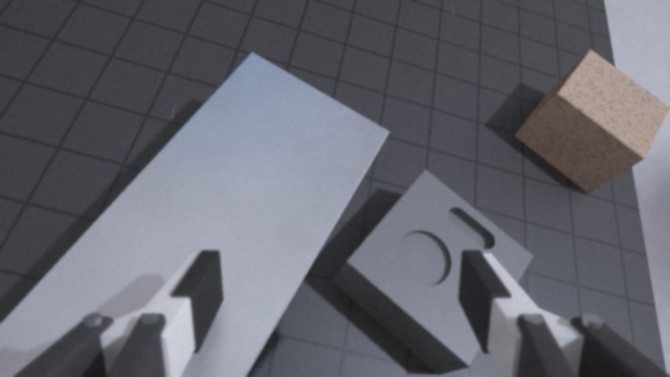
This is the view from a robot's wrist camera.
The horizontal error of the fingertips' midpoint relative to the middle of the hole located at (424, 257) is 7.2 centimeters.
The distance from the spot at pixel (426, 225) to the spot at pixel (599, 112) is 15.5 centimeters.
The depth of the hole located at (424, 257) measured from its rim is 0.4 centimeters.
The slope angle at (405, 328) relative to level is 90 deg.
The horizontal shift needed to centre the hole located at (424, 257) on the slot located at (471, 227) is 3.7 centimeters.
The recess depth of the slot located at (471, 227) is 0.7 centimeters.
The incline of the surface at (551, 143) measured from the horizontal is 90 deg.
